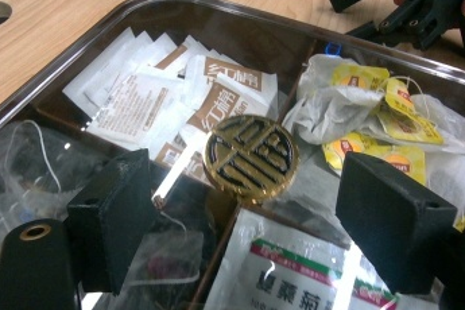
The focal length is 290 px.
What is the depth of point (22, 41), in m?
0.27
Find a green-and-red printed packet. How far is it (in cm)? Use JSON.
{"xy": [290, 275], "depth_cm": 11.6}
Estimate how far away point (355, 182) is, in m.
0.09
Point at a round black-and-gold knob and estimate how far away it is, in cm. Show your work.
Pixel: (252, 158)
Opposite edges: (207, 135), (293, 178)
Span in the image = √((293 − 207)² + (178 − 135)²) = 96 px
Physical span ≈ 3.2 cm
Depth = focal length × physical span ÷ span in the image = 290 × 3.2 ÷ 96 = 9.7 cm
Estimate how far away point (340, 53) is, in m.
0.18
